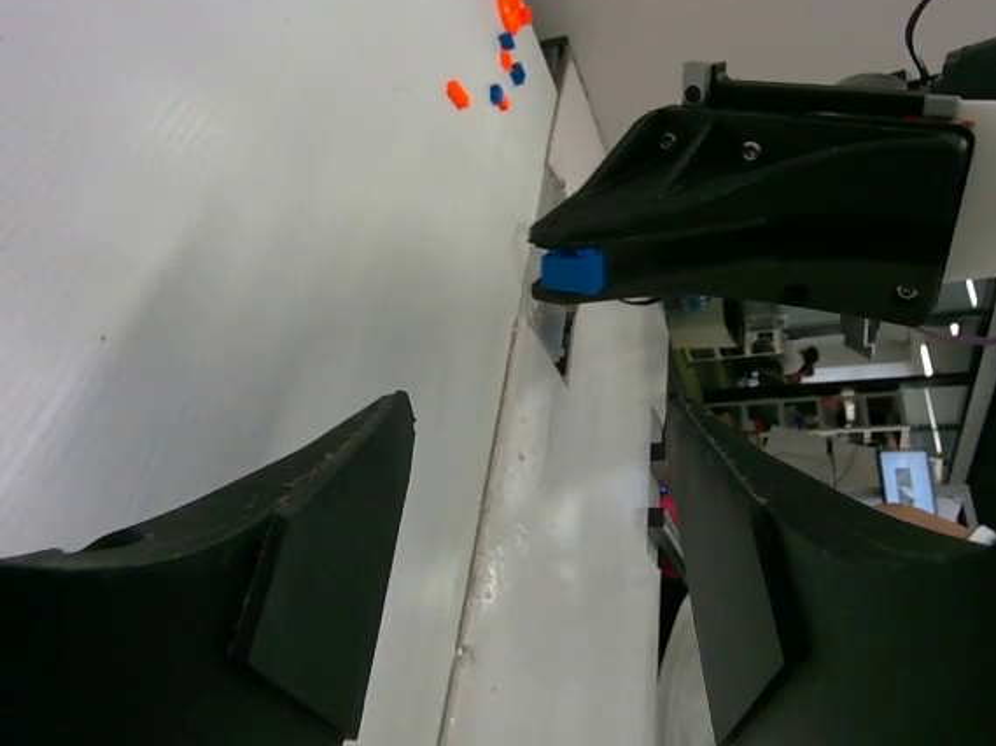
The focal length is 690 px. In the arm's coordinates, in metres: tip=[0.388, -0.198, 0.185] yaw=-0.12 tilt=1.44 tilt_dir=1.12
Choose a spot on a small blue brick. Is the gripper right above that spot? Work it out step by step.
Small blue brick: at (569, 272)
Going straight down, the gripper lands at: (13, 463)
Offset right in the image ≈ 0.032 m
Offset up in the image ≈ 0.047 m
Image right, in the arm's axes = (cos(yaw), sin(yaw)) = (cos(-0.12), sin(-0.12)) = (0.993, -0.120)
Image up, in the arm's axes = (-sin(yaw), cos(yaw)) = (0.120, 0.993)
Move = offset right × image right + offset up × image up = 0.032 × (0.993, -0.120) + 0.047 × (0.120, 0.993) = (0.037, 0.043) m
Target = tip + move = (0.388, -0.198) + (0.037, 0.043) = (0.425, -0.155) m
Length of the move = √(0.037² + 0.043²) = 0.057 m
Lined up (within 0.02 m)? 0.057 ≥ 0.02, so no
